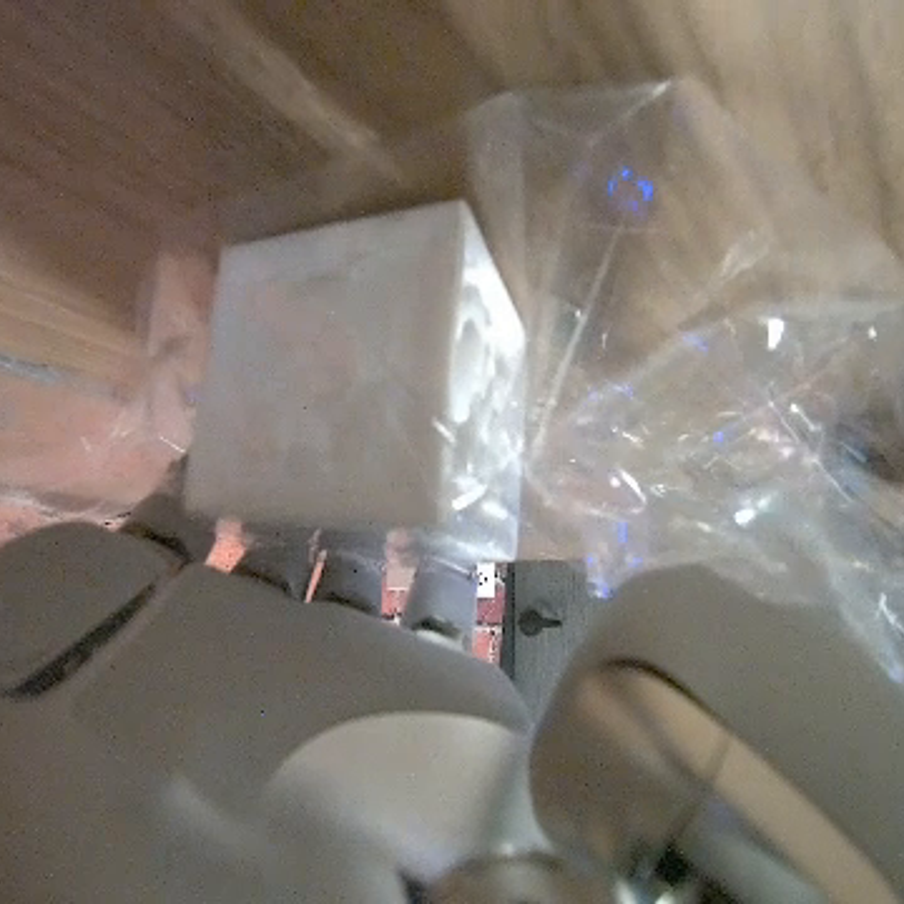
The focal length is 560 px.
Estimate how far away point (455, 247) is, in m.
0.09
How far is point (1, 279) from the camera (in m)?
0.14
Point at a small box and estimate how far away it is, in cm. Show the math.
Pixel: (347, 377)
Opposite edges: (347, 528), (394, 213)
Apparent size = √((394 - 347)² + (528 - 213)²) = 318 px
Physical size ≈ 4.7 cm
Distance = focal length · physical size / apparent size = 560 · 4.7 / 318 = 8.3 cm
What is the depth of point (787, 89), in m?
0.08
